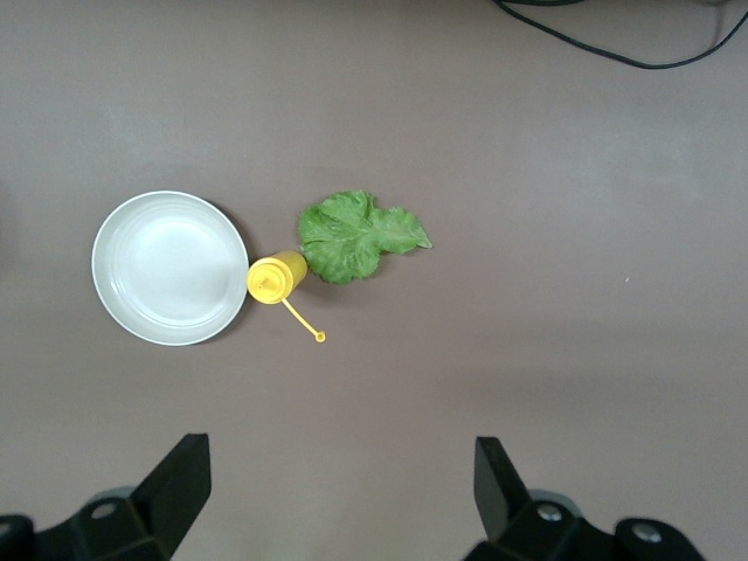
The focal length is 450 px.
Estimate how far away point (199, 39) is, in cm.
55.5
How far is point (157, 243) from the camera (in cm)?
58.8
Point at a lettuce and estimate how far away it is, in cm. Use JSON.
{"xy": [357, 234], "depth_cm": 58.5}
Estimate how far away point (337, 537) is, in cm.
66.4
